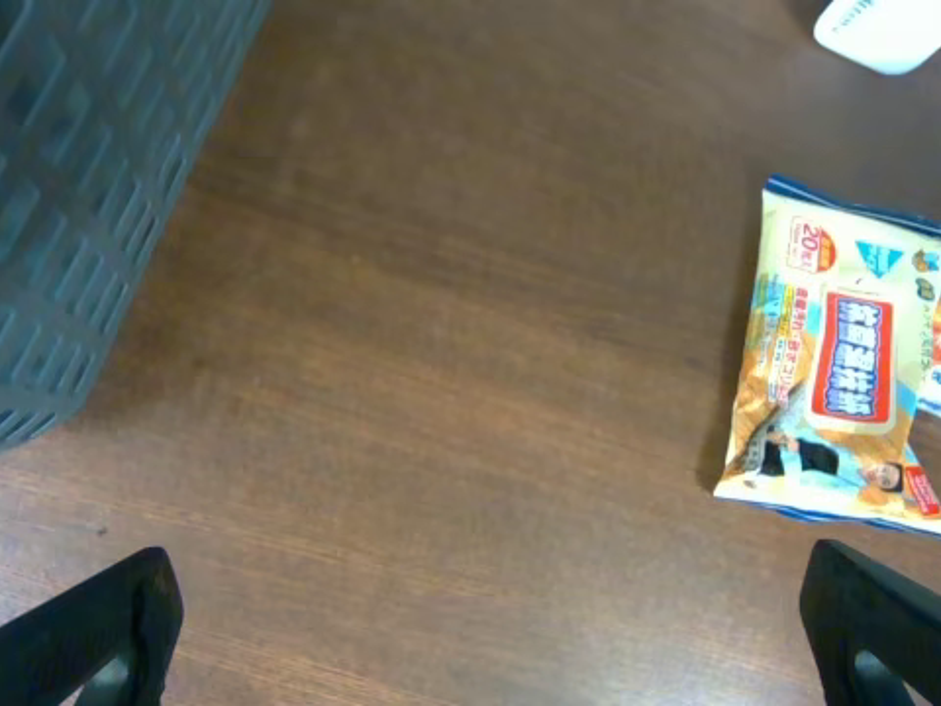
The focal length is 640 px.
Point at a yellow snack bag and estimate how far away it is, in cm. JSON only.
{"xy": [822, 463], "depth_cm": 38.1}
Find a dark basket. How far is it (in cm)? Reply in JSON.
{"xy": [48, 99], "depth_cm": 18.7}
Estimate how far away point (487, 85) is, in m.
0.423
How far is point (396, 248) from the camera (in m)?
0.388
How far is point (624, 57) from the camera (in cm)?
45.0
